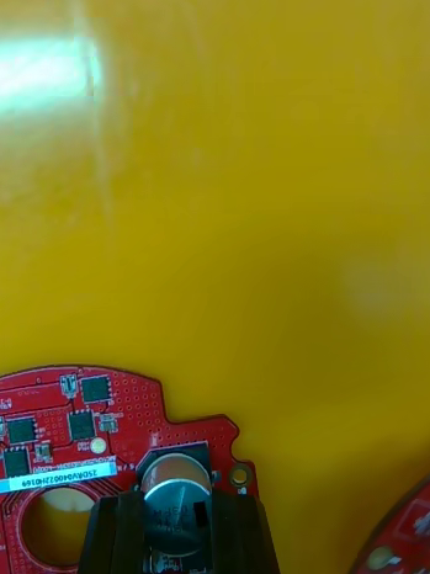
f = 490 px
Operator: What distance is the surface at (260,478) from the camera at in meters?
Robot: 0.119 m
Operator: What distance is the board located at (57,442) from the camera at in meters?
Robot: 0.106 m
Operator: What distance is the surface at (59,365) from the camera at in meters?
Robot: 0.106 m
Operator: What distance is the surface at (316,148) from the camera at in meters?
Robot: 0.106 m
Operator: What distance is the surface at (234,525) from the camera at in meters?
Robot: 0.094 m
